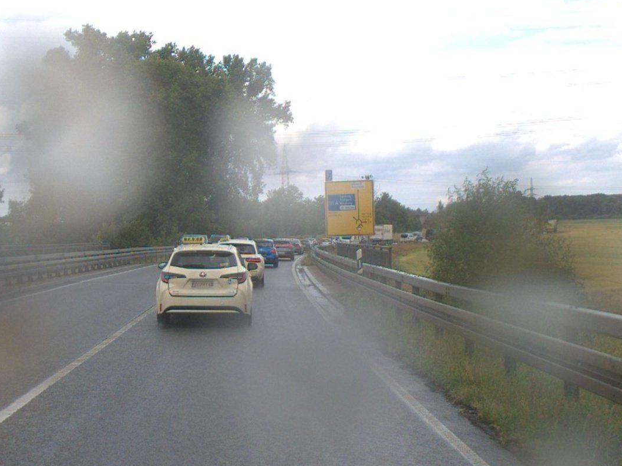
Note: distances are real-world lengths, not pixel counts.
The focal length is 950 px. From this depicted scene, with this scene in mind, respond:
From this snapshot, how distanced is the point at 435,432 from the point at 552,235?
1499 cm

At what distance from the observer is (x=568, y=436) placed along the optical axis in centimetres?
707

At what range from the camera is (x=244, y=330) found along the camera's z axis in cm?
1649

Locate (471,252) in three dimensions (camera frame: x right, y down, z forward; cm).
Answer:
(337, 40, 2034)

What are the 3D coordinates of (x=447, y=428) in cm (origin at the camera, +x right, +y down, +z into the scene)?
(113, 156, 803)

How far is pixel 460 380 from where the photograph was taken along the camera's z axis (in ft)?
32.9

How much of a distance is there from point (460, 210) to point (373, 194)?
60.0 m

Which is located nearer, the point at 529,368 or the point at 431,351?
the point at 529,368

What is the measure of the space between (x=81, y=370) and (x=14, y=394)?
72.5 inches

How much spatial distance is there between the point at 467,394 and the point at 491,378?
1.03 m

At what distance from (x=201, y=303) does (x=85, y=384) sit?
6700mm

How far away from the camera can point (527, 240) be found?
2044cm

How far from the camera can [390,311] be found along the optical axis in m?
19.8

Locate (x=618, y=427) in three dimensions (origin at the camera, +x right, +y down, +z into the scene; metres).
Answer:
(2.22, 1.35, 7.10)

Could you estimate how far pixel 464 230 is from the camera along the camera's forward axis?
20.7m

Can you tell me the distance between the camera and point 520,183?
2106cm

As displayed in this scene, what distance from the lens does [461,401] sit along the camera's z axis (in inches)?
370

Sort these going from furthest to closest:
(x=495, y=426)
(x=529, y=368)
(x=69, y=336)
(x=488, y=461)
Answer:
(x=69, y=336) → (x=529, y=368) → (x=495, y=426) → (x=488, y=461)

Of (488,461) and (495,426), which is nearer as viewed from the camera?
(488,461)

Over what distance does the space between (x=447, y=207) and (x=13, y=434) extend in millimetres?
14595

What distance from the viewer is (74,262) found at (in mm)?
35689

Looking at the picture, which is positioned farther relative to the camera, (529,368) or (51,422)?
(529,368)

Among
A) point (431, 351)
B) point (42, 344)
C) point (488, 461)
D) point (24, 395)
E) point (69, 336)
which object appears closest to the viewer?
point (488, 461)
